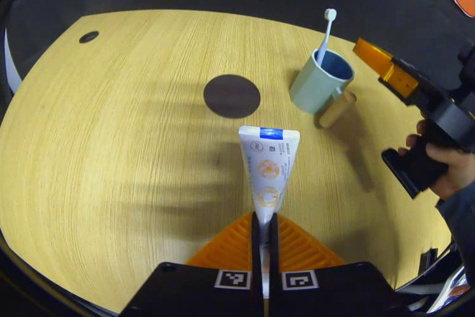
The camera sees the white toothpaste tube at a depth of 12.7 cm.
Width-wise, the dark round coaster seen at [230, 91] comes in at 9.4 cm.
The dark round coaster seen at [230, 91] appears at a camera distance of 33.5 cm.
